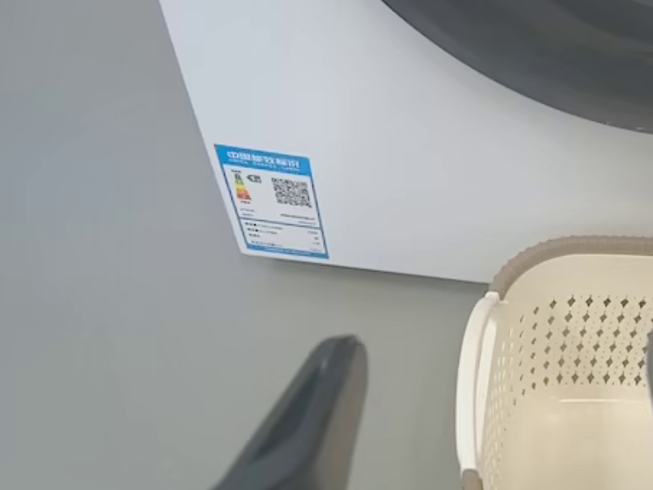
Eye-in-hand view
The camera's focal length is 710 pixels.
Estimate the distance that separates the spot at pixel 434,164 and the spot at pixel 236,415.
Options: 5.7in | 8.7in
8.7in
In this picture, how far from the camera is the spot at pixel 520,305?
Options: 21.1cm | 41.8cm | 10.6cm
41.8cm
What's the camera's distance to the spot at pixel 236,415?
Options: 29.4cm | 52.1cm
52.1cm
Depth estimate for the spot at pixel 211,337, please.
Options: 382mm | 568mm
568mm
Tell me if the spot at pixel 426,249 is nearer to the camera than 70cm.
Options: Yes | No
Yes
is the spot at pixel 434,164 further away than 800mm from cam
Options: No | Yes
No
